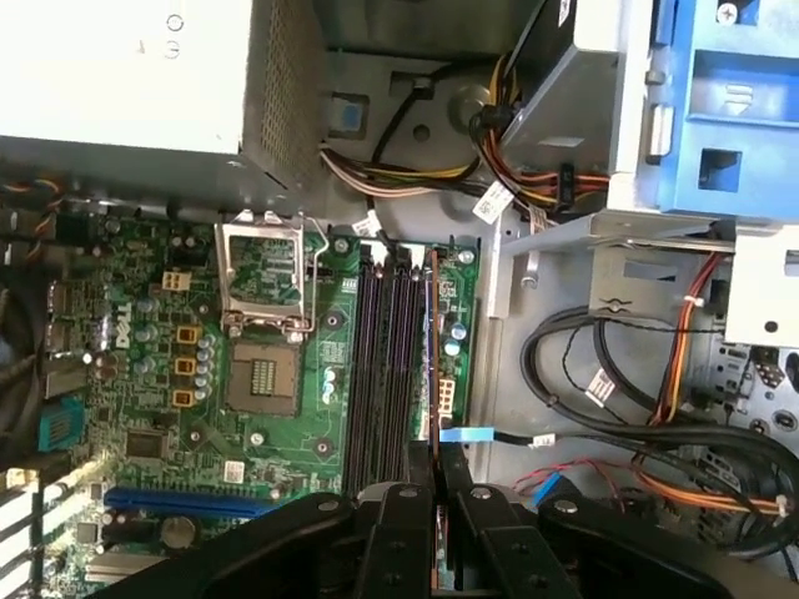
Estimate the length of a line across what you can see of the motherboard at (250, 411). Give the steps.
Actual size: about 23.2 cm
Endpoints: (56, 405), (464, 419)
Apparent size = sqrt((464 - 56)^2 + (419 - 405)^2) = 408 px
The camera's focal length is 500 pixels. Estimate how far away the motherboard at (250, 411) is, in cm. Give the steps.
Distance = focal length * actual size / apparent size = 500 * 23.2 / 408 = 28.4 cm
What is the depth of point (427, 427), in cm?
28.5
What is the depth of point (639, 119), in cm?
13.3
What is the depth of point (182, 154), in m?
0.146
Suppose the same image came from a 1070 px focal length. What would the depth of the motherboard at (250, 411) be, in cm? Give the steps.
Distance = focal length * actual size / apparent size = 1070 * 23.2 / 408 = 60.8 cm
